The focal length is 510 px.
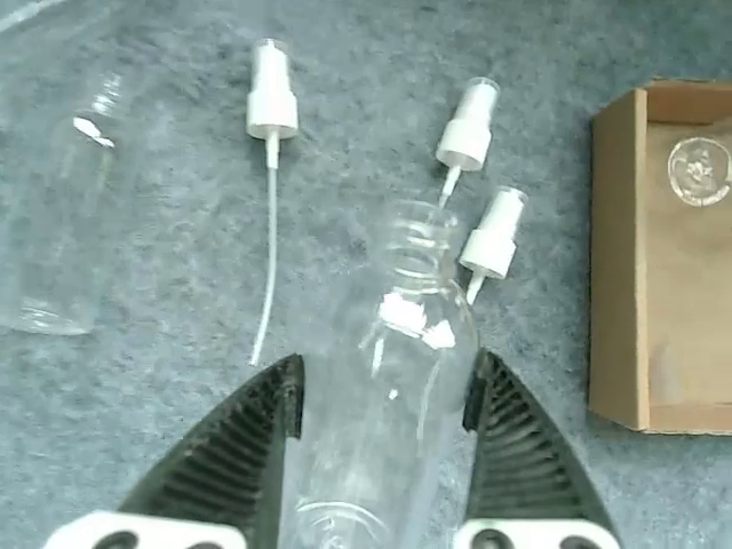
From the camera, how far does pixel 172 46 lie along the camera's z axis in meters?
0.244

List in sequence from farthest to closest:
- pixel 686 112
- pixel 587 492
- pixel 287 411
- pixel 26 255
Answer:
pixel 686 112 → pixel 26 255 → pixel 287 411 → pixel 587 492

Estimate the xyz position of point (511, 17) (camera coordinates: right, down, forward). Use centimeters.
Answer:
(6.7, -13.1, 26.3)

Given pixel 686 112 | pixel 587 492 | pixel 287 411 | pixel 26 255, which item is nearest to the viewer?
pixel 587 492

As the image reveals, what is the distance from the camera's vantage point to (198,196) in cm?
24.3

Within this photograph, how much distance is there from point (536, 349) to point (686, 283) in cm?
8.6

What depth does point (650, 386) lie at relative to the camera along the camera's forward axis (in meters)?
0.260

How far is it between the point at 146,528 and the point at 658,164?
277 mm

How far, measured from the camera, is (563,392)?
257 millimetres

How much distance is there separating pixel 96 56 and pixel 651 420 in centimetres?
30.3

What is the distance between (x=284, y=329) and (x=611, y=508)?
0.184 metres

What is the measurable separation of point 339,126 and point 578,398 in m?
0.179

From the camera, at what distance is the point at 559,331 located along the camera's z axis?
258mm

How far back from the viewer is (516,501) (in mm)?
85

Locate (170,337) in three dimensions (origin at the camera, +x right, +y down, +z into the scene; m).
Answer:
(-0.096, 0.029, 0.239)

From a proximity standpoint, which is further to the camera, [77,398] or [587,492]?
[77,398]

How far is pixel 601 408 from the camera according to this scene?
246mm

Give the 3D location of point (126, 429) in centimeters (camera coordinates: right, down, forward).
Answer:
(-11.5, 7.0, 23.5)

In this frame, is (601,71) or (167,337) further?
(601,71)

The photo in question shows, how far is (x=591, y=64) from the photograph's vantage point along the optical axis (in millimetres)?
266

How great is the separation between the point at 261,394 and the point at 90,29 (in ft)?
0.727

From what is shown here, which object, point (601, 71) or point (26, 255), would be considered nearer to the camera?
point (26, 255)

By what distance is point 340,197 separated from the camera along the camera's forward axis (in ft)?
0.818
